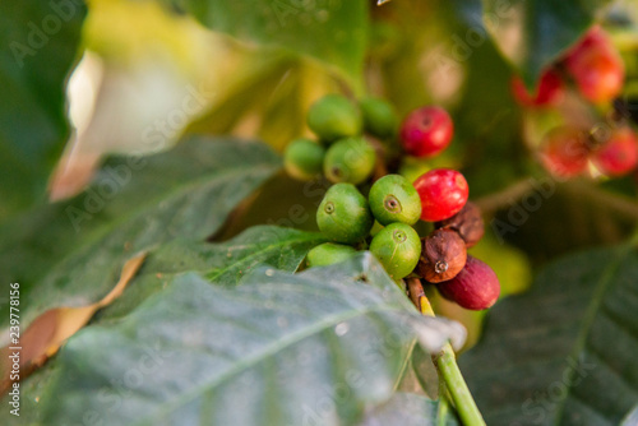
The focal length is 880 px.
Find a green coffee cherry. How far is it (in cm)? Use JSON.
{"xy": [345, 214], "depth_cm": 19.5}
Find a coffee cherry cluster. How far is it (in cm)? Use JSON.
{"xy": [393, 199], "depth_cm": 19.3}
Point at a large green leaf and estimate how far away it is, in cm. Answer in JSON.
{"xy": [216, 262], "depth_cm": 20.5}
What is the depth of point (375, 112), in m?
0.246
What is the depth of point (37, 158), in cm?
26.5
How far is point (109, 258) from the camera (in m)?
0.235
